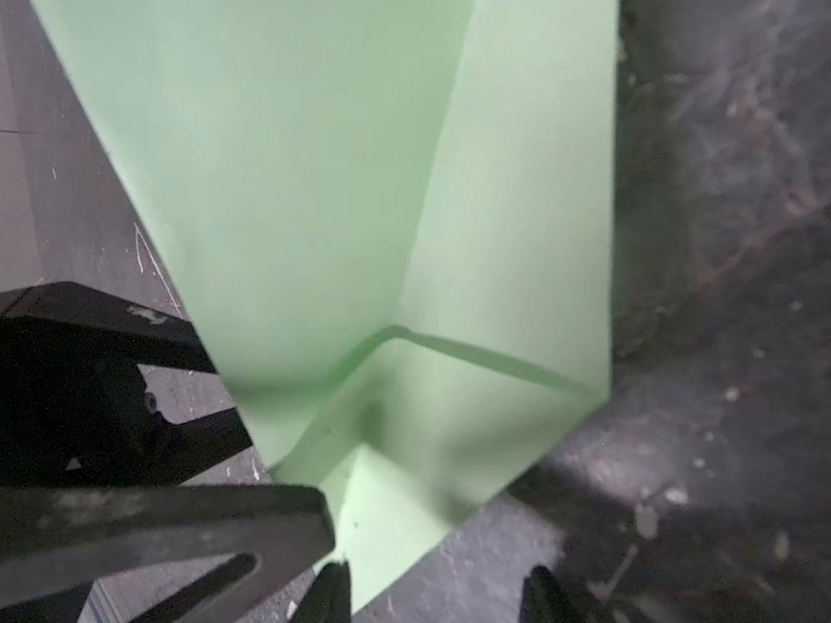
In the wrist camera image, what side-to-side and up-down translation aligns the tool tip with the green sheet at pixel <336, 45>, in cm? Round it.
left by 1, then up by 9
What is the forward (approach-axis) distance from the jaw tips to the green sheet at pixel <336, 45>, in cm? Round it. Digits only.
3
